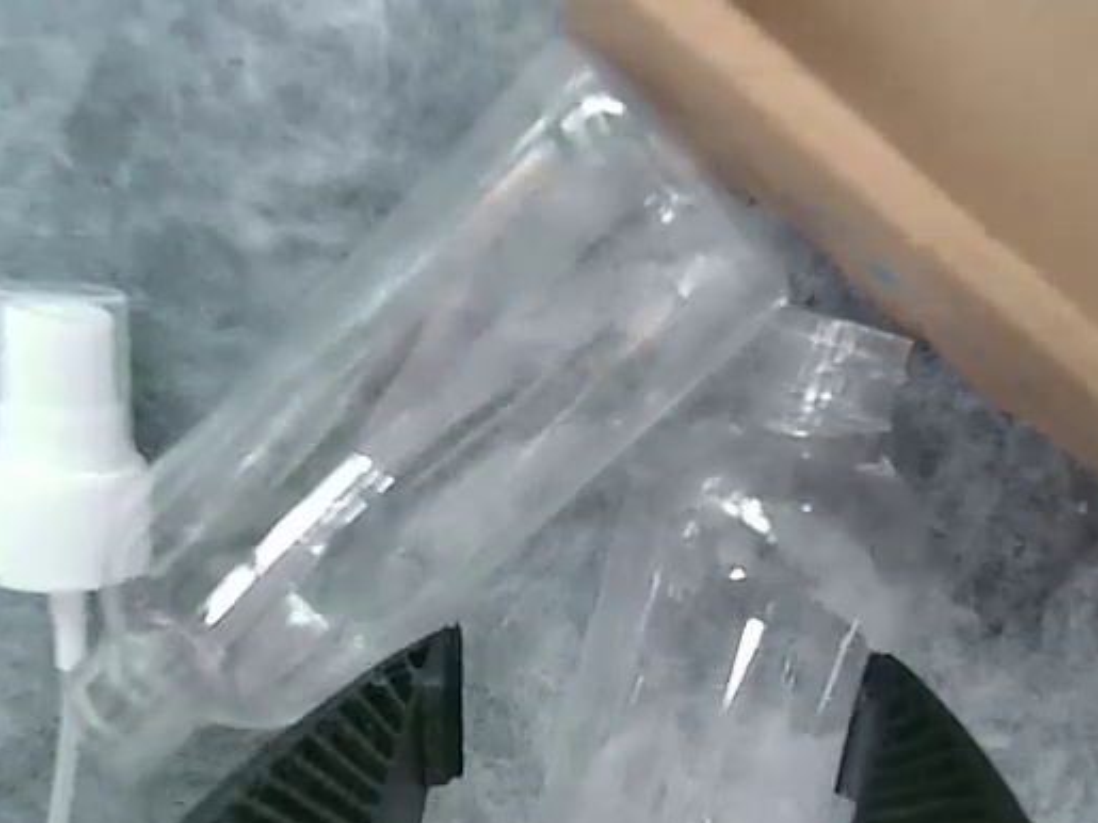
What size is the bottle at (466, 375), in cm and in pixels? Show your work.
Real size ≈ 13.4 cm
Edges: (96, 746), (684, 158)
Size in the image = sqrt((684 - 96)^2 + (746 - 158)^2) = 832 px
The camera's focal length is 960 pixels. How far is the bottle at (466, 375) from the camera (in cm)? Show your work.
Depth = focal length * real size / size in the image = 960 * 13.4 / 832 = 15.5 cm
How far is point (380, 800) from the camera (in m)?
0.10
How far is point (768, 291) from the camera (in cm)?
14.2
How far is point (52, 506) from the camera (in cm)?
13.8
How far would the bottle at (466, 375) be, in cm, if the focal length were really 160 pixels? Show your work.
Depth = focal length * real size / size in the image = 160 * 13.4 / 832 = 2.6 cm
